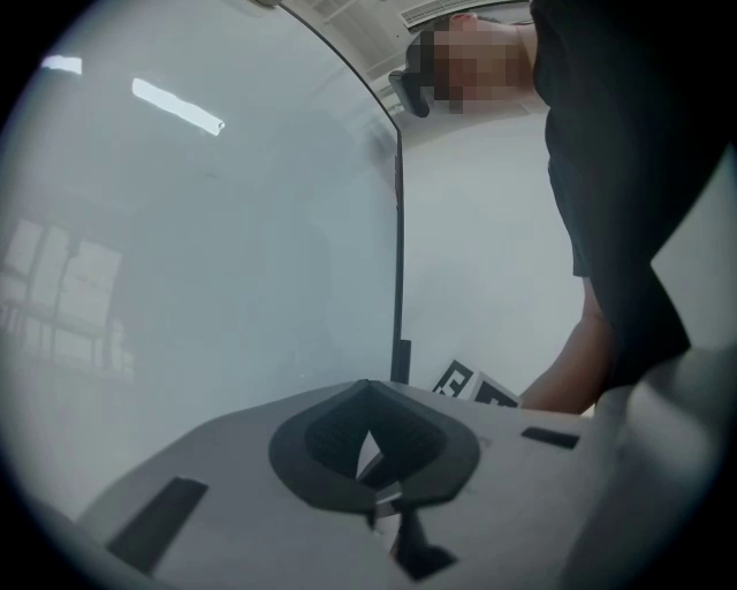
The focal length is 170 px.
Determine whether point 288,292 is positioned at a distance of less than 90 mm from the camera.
no
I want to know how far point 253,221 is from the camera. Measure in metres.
0.114 m
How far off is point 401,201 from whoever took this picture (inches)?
13.1 in
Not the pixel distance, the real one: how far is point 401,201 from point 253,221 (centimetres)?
30.2 cm
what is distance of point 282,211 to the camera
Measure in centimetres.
13.3 cm
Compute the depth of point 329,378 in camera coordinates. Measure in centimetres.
16.2 cm
